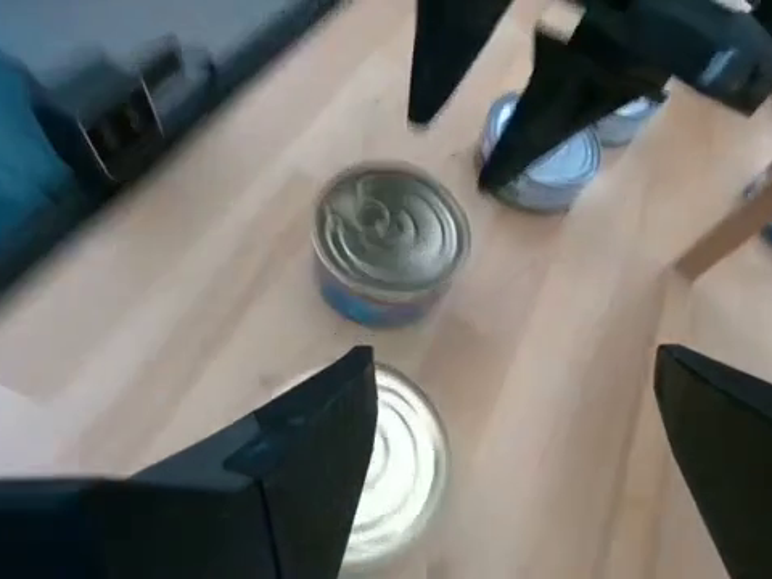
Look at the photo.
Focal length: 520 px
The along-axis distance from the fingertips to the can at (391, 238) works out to 17 centimetres.
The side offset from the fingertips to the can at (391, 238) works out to 5 centimetres to the left.
